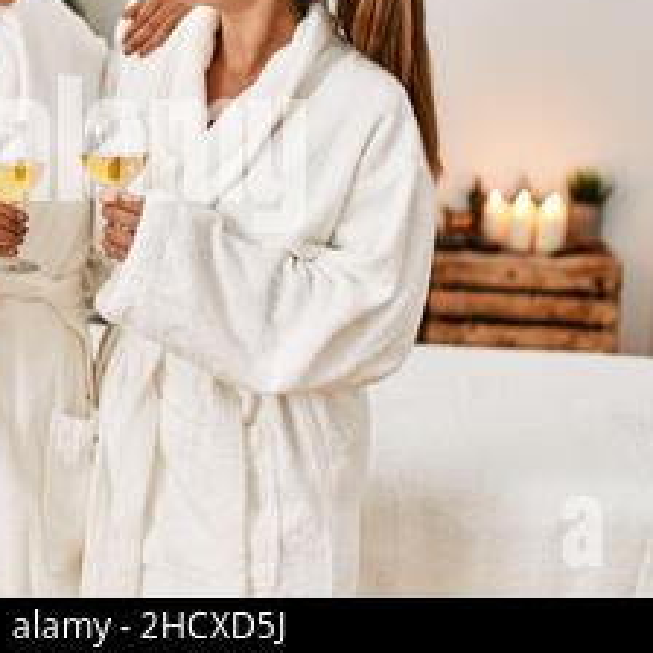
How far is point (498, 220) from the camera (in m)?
3.227
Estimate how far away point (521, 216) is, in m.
3.182
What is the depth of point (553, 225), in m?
3.162
